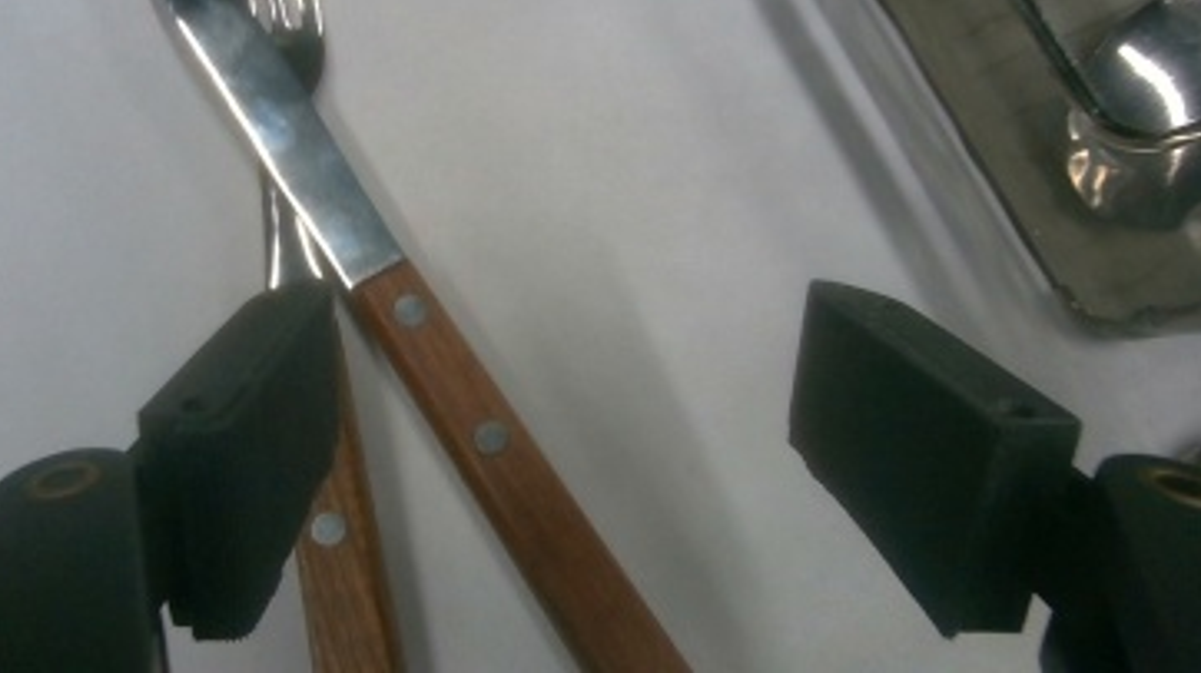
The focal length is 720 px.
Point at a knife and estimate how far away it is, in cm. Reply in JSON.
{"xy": [615, 638], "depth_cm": 12.0}
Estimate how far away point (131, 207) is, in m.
0.149
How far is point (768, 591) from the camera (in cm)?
13.7
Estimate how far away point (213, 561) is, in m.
0.063
